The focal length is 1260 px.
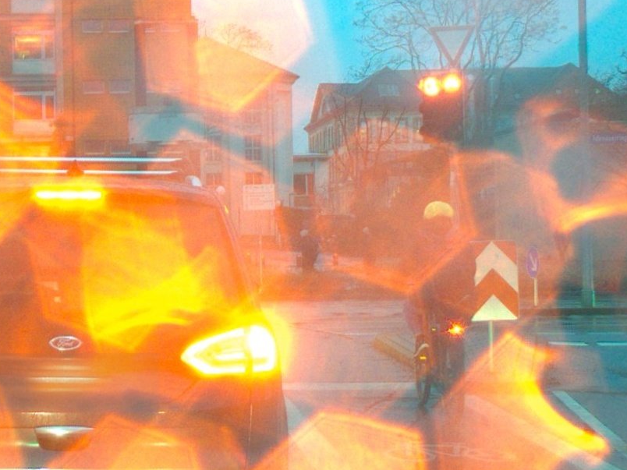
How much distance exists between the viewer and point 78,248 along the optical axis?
4.64 metres

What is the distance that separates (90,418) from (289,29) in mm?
11727

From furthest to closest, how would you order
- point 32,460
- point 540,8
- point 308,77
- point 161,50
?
1. point 161,50
2. point 308,77
3. point 540,8
4. point 32,460

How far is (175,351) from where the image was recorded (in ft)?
15.4

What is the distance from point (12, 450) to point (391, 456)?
843 centimetres

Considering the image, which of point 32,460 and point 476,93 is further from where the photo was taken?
point 476,93

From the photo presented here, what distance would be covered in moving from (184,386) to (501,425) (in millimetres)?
5606

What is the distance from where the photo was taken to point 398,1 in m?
15.8

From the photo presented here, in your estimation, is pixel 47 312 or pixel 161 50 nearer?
pixel 47 312

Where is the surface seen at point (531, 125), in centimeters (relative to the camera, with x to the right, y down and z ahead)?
(213, -103, 1271)

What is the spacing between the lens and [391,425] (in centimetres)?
1264

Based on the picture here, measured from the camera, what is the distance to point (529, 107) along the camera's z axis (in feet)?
51.6

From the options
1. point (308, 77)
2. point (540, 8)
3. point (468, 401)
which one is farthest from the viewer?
point (308, 77)

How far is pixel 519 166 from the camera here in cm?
1582

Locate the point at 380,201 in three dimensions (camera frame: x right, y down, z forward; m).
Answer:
(0.66, -0.33, 12.87)

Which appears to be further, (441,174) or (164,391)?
(441,174)

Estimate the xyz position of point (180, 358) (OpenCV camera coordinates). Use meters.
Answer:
(-0.50, 0.44, 4.70)

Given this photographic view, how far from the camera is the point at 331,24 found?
15.9m

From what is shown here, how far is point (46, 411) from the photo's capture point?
460 centimetres

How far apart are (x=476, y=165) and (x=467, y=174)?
121mm

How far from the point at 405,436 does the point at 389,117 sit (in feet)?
10.0

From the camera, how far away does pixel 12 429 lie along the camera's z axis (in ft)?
14.8

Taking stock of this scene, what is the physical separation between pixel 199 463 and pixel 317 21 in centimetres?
1162
